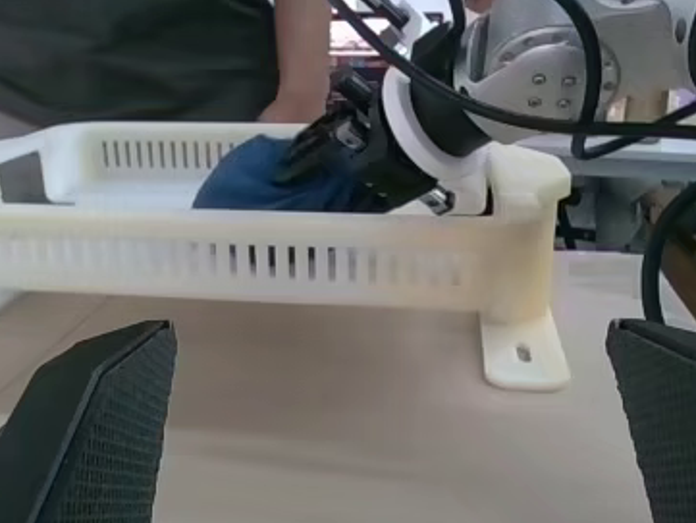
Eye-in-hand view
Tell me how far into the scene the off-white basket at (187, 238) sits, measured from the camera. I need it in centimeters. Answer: 36.1
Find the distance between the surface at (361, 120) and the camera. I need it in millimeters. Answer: 398
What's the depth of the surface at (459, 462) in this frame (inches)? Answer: 12.9
